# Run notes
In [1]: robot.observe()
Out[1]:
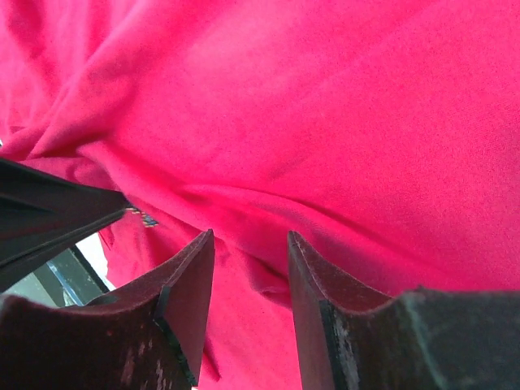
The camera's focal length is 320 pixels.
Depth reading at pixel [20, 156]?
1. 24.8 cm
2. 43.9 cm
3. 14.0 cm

1

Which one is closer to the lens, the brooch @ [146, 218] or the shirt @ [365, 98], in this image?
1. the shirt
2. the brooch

1

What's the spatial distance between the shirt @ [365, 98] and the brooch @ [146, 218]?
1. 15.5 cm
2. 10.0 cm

1

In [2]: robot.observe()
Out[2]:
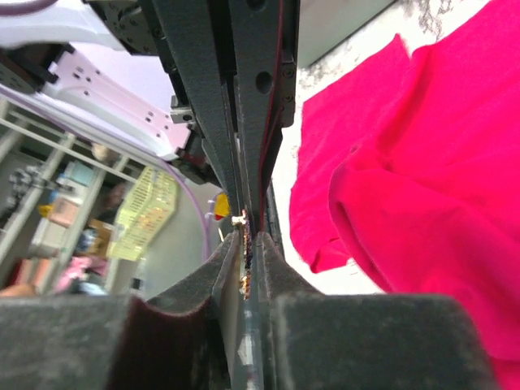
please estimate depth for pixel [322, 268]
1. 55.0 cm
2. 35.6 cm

2

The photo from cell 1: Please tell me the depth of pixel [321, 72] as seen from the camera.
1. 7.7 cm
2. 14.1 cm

2

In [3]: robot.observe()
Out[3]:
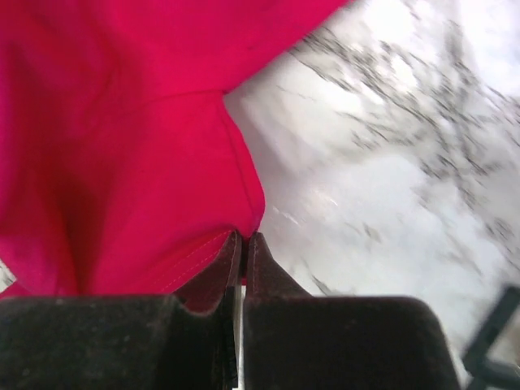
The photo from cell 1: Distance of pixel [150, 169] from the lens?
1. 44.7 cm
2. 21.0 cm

2

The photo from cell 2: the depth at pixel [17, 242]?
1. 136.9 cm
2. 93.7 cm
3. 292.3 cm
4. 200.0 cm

4

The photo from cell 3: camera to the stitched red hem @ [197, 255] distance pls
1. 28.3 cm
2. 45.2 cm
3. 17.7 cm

3

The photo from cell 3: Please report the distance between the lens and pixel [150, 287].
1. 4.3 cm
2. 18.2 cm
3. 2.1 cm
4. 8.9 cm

2

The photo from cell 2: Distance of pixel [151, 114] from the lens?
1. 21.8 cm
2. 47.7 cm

2

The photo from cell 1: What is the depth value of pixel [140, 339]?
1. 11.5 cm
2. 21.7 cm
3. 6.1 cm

3

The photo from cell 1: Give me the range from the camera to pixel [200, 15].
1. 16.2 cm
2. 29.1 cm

1

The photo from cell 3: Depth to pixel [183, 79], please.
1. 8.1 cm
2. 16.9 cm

2

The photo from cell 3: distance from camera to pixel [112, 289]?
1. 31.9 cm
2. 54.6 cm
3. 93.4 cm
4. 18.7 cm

4

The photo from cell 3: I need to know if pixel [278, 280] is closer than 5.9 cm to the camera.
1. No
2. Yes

1

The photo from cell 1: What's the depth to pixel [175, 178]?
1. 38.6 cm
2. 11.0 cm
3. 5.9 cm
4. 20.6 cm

4

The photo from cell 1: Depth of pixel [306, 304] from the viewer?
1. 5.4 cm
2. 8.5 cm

2

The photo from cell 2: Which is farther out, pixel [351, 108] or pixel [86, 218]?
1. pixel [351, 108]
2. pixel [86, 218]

2

